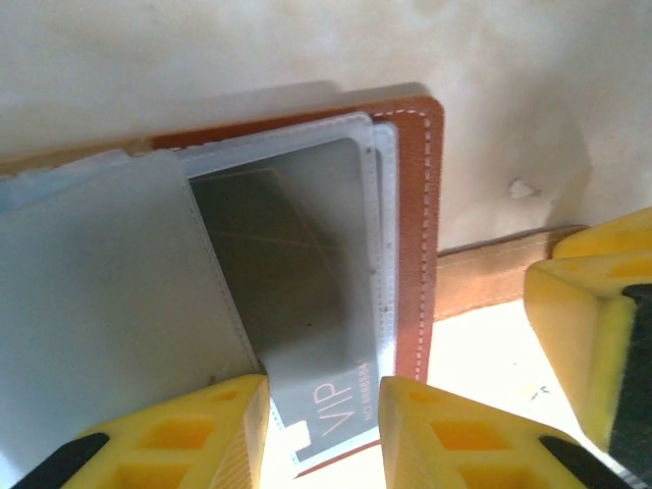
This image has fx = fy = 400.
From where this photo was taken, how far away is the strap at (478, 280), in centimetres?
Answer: 11.4 cm
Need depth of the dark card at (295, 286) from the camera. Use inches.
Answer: 3.4 in
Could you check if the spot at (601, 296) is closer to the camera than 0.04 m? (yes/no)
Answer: no
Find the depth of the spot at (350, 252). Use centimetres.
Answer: 8.7 cm
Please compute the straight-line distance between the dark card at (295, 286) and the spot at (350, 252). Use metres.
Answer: 0.014 m
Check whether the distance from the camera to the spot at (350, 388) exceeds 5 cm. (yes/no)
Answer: yes
